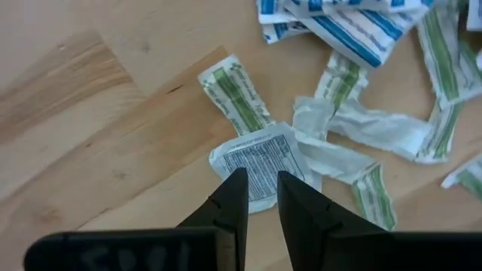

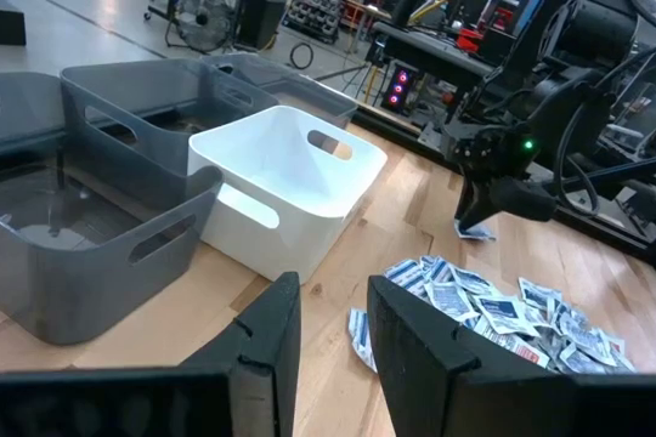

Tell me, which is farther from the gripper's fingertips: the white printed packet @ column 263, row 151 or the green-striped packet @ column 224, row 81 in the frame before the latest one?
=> The green-striped packet
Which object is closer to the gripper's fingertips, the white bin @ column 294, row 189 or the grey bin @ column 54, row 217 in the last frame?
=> The grey bin
